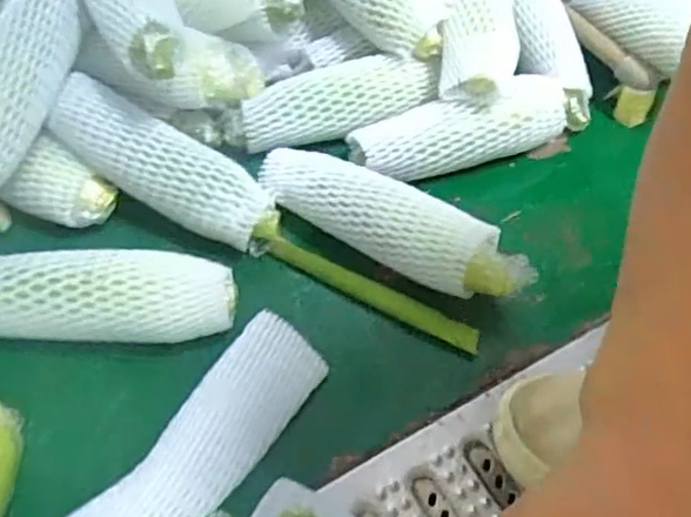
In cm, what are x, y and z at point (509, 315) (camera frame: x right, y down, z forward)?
(13.6, 4.7, 56.5)

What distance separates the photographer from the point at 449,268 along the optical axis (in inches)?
21.21

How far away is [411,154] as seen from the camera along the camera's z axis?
2.034ft

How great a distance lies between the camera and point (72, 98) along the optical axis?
578 mm

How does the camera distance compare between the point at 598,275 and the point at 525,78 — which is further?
the point at 525,78

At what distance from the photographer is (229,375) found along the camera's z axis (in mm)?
505

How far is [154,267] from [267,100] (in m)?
0.21

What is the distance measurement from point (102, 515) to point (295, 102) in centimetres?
39.1

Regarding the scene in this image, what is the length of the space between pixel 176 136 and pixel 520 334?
33.1 centimetres

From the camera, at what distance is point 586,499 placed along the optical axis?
0.752ft

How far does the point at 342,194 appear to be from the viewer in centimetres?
57.2

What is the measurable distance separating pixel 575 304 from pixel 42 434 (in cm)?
43.0

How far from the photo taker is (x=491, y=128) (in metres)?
0.63

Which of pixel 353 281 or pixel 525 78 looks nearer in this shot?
pixel 353 281

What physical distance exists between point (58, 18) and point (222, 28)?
0.15 meters

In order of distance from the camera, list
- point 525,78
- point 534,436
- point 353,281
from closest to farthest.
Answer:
1. point 534,436
2. point 353,281
3. point 525,78

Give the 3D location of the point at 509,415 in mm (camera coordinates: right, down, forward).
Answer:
(110, 105, 459)

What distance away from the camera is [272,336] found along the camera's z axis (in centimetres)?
51.7

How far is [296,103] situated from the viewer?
648 millimetres

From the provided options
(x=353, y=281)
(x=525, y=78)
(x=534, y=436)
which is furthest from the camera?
(x=525, y=78)

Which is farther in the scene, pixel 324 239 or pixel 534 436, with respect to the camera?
pixel 324 239

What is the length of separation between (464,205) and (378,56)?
168 millimetres

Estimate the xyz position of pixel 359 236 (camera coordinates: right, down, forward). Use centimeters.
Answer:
(1.1, -1.8, 57.3)
